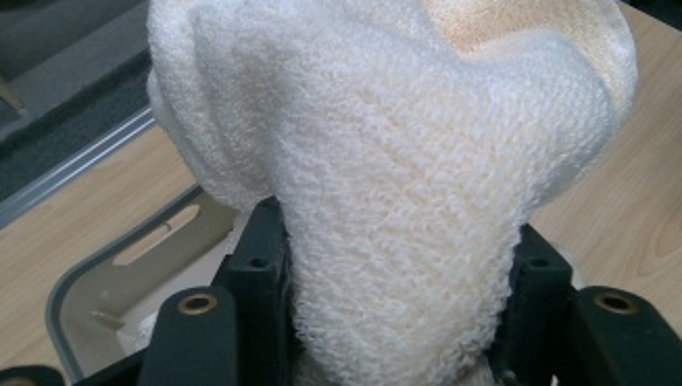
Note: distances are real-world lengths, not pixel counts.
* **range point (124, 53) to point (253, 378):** 154 cm
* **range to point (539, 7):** 10 cm
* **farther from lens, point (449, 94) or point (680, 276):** point (680, 276)
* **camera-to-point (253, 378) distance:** 8 cm
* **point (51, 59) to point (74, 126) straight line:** 30 cm
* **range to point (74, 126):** 128 cm
